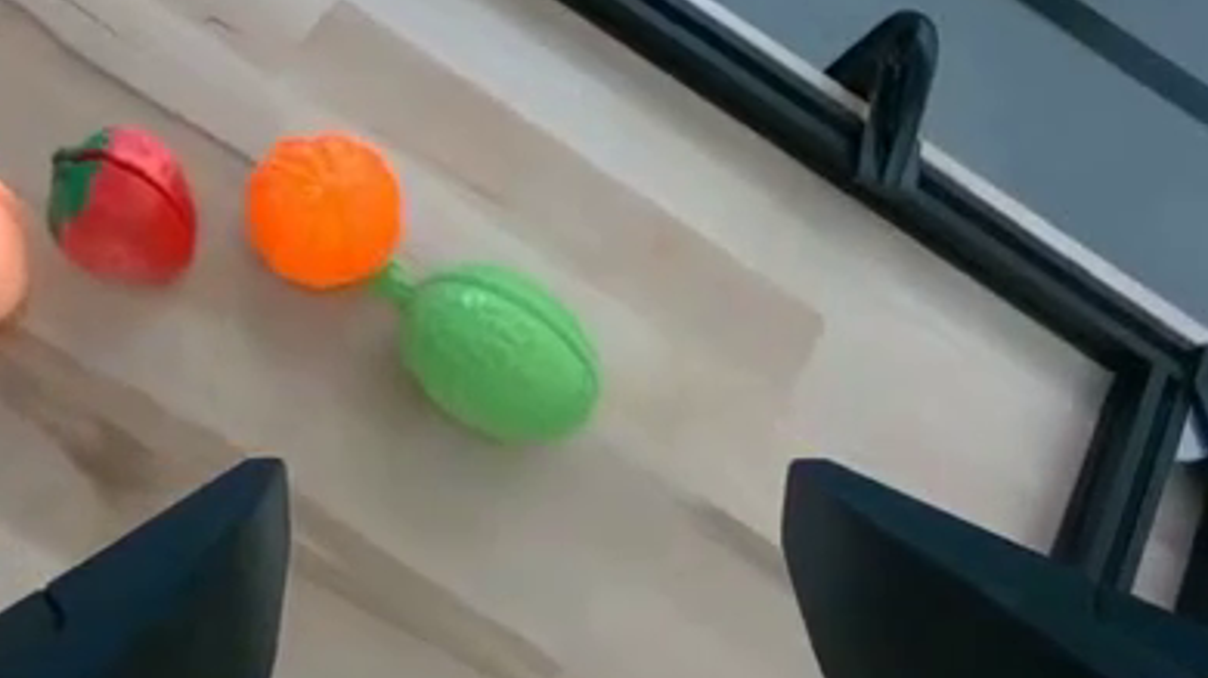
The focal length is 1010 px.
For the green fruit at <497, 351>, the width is 5.9 cm.
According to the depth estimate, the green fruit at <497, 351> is 31.5 cm from the camera.
